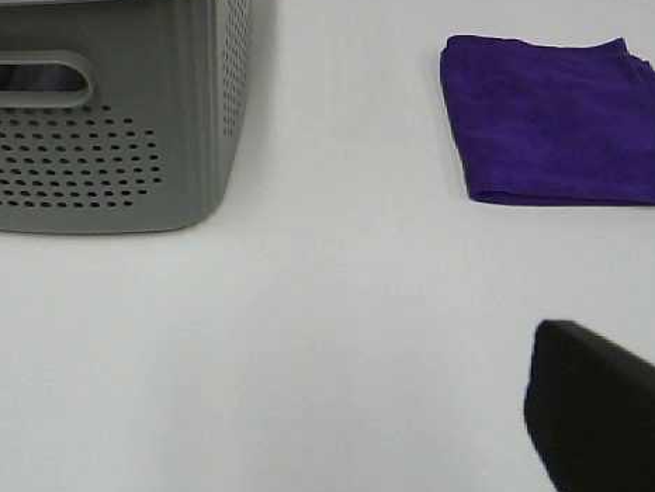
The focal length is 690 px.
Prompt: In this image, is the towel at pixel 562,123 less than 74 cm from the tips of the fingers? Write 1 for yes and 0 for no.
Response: 1

